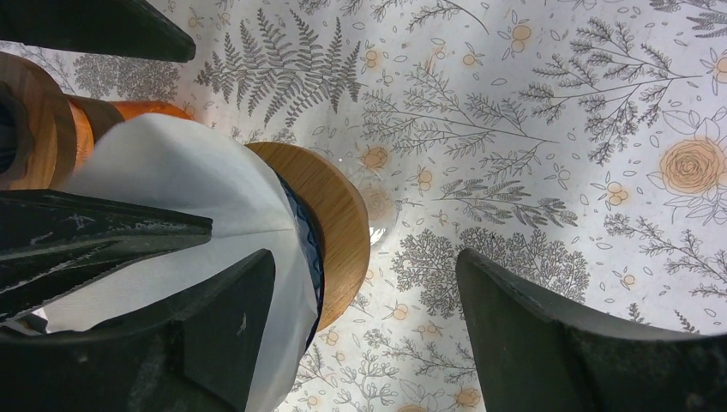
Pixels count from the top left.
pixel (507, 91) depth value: 0.288 m
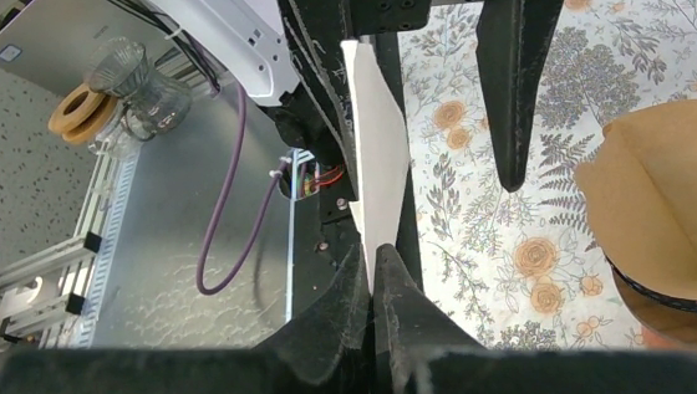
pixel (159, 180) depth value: 0.893 m
